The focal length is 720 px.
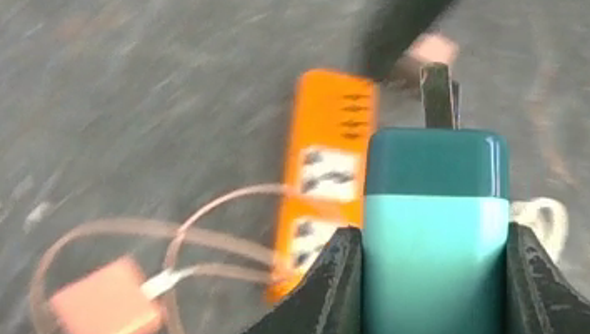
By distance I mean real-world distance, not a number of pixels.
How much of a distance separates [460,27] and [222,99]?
0.216m

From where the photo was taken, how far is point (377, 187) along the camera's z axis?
0.427 feet

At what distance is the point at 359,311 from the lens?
121mm

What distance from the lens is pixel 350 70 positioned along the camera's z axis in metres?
0.540

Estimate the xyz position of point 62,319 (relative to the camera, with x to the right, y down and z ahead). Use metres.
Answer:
(-0.112, 0.076, 0.391)

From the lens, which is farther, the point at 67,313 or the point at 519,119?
the point at 519,119

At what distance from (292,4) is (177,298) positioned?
0.243 meters

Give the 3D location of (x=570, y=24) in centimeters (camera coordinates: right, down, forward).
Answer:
(25.2, -13.2, 62.6)

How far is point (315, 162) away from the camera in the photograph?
1.509 ft

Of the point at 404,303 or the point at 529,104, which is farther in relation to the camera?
the point at 529,104

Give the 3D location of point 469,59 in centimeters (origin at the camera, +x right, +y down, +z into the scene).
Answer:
(14.3, -8.8, 57.6)

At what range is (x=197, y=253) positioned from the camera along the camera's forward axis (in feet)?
1.475

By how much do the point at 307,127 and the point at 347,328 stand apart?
36.8 cm

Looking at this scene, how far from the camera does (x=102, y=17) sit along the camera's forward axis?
516 millimetres

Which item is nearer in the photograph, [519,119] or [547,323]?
[547,323]

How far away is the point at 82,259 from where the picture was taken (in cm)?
43.4

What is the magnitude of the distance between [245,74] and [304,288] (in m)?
0.419

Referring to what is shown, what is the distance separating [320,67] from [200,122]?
10.0cm

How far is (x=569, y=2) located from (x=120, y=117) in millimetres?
414

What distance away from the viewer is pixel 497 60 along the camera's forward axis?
1.911ft

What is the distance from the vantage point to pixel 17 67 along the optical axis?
485 millimetres

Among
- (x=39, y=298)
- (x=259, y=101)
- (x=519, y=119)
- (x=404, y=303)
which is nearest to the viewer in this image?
(x=404, y=303)

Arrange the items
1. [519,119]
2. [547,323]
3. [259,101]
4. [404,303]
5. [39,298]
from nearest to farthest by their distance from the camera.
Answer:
[547,323] < [404,303] < [39,298] < [259,101] < [519,119]
